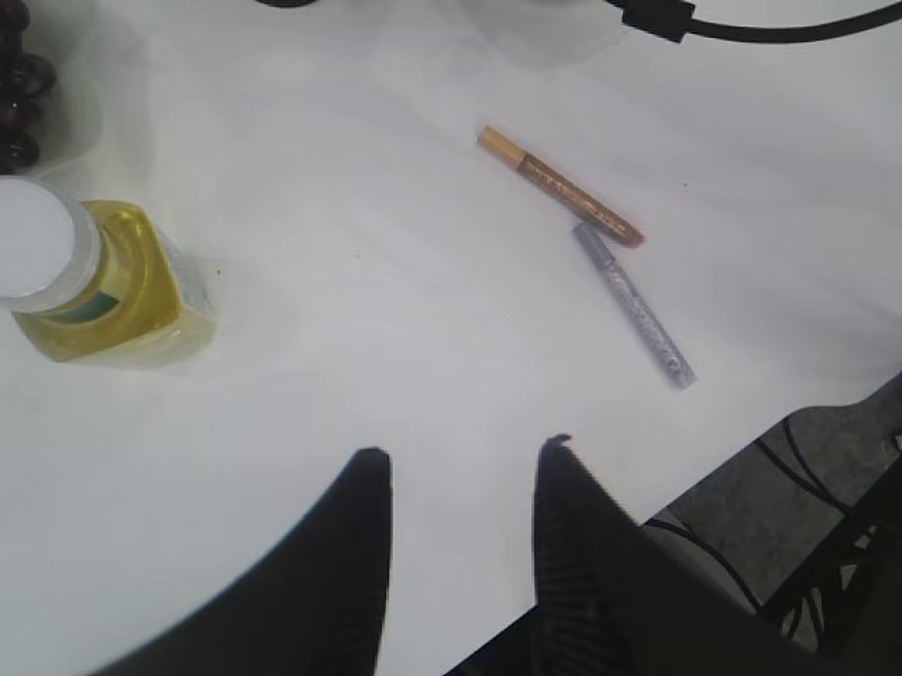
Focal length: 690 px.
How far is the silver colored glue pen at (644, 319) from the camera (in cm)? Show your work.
True span ≈ 12.9 cm
Edges: (581, 225), (689, 386)
Span in pixels = √((689 − 581)² + (386 − 225)²) = 194 px
Distance = focal length × true span / span in pixels = 690 × 12.9 / 194 = 45.9 cm
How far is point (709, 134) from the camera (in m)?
0.492
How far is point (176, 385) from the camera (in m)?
0.406
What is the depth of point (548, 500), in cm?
10.4
